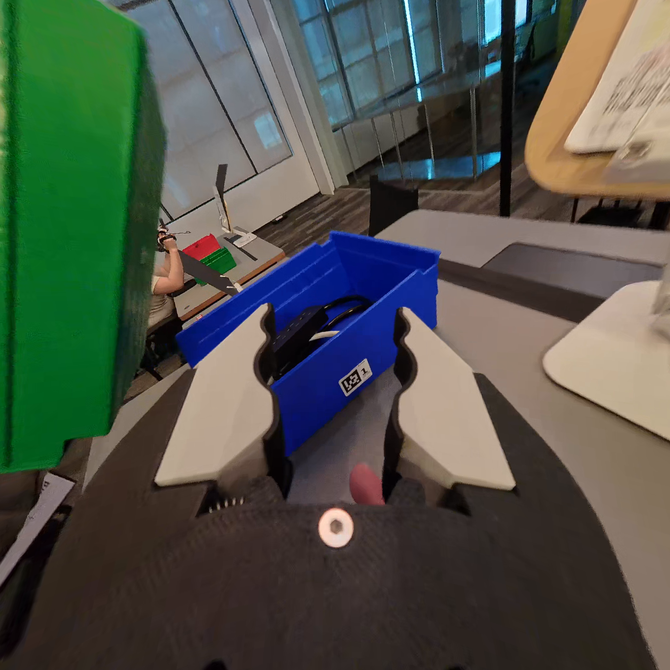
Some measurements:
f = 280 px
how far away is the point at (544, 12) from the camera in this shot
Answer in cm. 415.6
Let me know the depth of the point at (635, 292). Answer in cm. 28.9
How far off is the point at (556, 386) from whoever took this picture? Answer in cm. 25.4
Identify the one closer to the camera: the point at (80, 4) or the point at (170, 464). point at (170, 464)
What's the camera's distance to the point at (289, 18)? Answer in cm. 372.2
